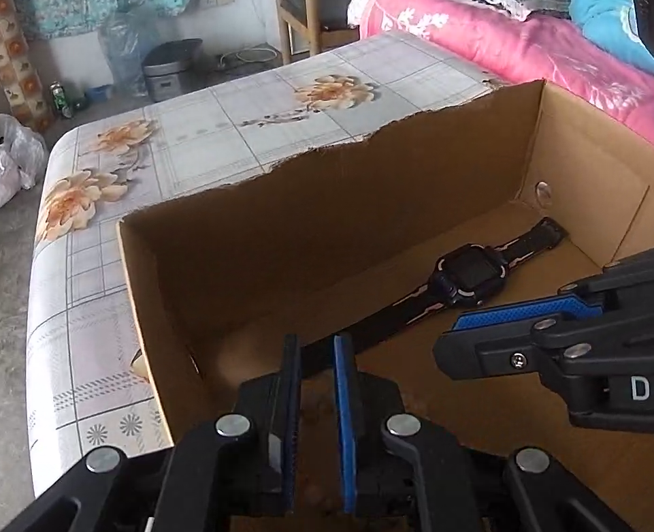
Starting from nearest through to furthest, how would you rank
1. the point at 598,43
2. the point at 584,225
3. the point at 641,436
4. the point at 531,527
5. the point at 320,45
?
the point at 531,527, the point at 641,436, the point at 584,225, the point at 598,43, the point at 320,45

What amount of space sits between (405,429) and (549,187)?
0.29 meters

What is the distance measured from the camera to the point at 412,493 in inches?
2.66

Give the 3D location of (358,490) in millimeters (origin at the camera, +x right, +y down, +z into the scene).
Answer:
(6, 41, 69)

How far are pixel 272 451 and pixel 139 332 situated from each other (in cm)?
7.6

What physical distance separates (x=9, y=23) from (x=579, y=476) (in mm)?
2015

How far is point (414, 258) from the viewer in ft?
0.98

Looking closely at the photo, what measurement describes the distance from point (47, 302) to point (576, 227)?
43.1 cm

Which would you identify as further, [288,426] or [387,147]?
[387,147]

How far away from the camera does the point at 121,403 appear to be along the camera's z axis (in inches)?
9.12

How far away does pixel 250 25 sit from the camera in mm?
1770

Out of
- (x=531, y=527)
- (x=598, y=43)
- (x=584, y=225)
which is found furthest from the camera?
(x=598, y=43)

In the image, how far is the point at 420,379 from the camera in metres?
0.24

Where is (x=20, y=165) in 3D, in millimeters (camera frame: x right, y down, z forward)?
(-1091, -341, 1165)

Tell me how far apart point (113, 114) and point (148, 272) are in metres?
1.68

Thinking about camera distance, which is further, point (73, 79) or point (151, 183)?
point (73, 79)

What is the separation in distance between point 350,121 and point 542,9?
0.57 metres

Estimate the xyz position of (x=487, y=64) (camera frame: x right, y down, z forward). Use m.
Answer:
(0.238, -0.292, 0.530)

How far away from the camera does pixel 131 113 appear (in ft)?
1.66

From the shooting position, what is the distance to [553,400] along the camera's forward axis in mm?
218

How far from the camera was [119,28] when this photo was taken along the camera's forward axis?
1.35 meters

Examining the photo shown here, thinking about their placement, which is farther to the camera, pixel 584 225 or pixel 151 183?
pixel 151 183

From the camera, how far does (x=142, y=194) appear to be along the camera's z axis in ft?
1.23
